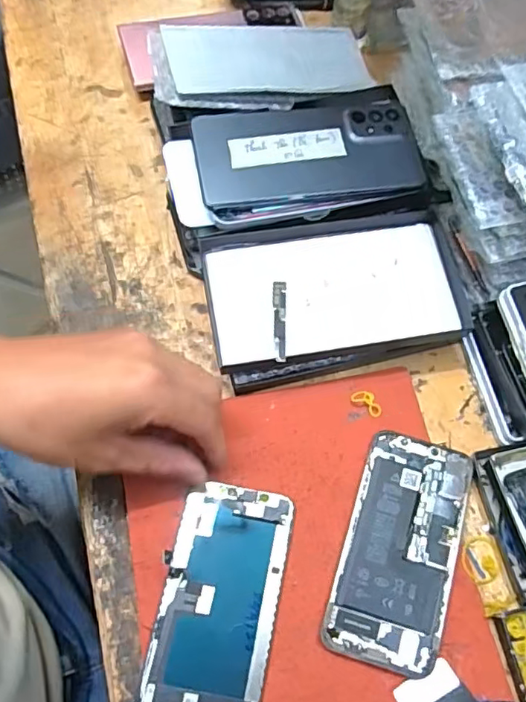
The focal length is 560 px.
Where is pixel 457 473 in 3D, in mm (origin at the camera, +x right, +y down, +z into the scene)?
(127, 81, 346)

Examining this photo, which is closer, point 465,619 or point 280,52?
point 465,619

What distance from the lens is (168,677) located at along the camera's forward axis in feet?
0.969

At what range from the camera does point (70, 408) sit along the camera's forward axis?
28.2 cm

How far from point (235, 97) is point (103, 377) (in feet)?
0.902

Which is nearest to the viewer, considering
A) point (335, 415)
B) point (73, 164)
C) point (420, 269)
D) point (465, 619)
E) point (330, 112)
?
point (465, 619)

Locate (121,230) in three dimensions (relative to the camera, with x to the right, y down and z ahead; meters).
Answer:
(-0.105, -0.088, 0.446)

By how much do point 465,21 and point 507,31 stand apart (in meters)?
0.027

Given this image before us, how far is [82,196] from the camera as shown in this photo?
18.18 inches

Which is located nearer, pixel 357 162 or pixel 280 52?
pixel 357 162

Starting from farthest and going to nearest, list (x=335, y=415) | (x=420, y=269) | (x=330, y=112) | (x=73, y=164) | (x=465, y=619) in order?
(x=420, y=269) > (x=73, y=164) > (x=330, y=112) > (x=335, y=415) > (x=465, y=619)

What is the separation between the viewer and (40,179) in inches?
18.44

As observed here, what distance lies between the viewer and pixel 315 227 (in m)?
0.402

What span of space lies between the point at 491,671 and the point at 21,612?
12.71 inches

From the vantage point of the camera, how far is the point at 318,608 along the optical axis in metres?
0.313

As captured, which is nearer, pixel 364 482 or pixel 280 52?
pixel 364 482

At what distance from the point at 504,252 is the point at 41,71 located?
16.41 inches

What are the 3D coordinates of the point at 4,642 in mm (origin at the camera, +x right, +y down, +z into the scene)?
(-165, 189, 357)

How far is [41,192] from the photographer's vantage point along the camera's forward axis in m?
0.462

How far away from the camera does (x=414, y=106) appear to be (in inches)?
17.03

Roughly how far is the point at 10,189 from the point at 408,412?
0.690m

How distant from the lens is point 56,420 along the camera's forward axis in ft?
0.922

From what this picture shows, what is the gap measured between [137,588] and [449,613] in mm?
186
